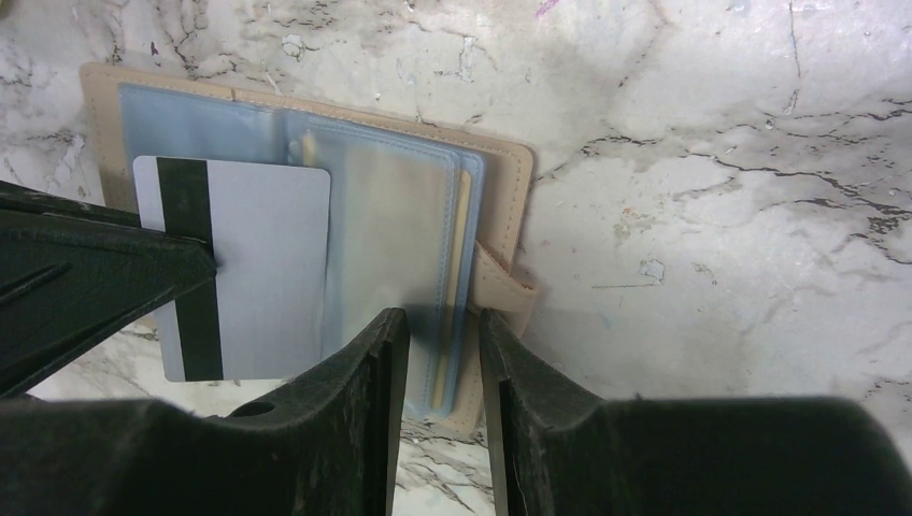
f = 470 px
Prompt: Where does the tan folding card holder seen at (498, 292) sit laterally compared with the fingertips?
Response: Just about 0.7 inches right.

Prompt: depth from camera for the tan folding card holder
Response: Depth: 5.7 inches.

